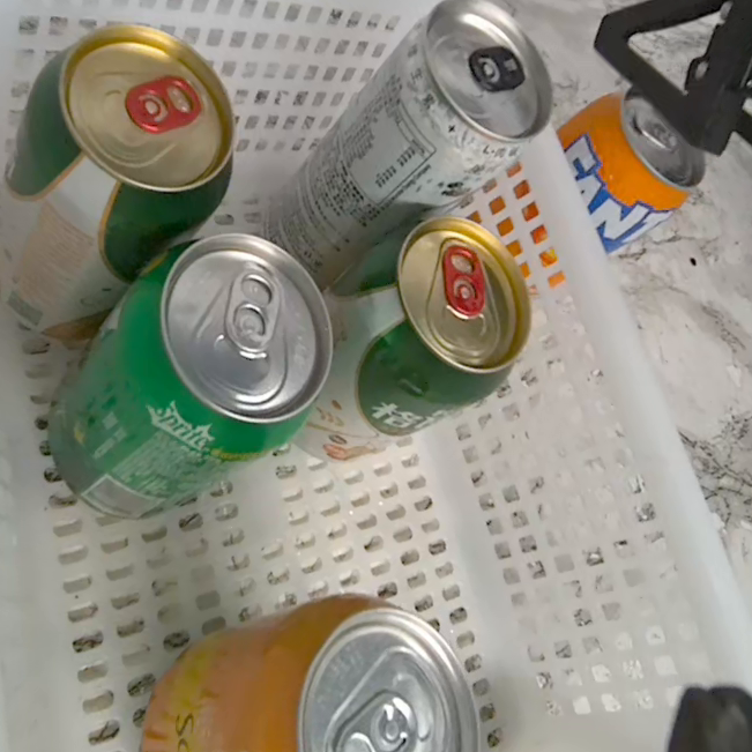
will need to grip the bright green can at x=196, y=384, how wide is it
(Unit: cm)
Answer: 6.0 cm
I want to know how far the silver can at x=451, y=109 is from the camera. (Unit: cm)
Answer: 25.1 cm
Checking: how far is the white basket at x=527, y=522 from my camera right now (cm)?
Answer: 34.4 cm
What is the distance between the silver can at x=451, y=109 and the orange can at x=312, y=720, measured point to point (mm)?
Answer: 170 mm
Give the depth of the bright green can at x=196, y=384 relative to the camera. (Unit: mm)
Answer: 207 mm
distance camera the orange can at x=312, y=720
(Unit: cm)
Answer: 18.8 cm
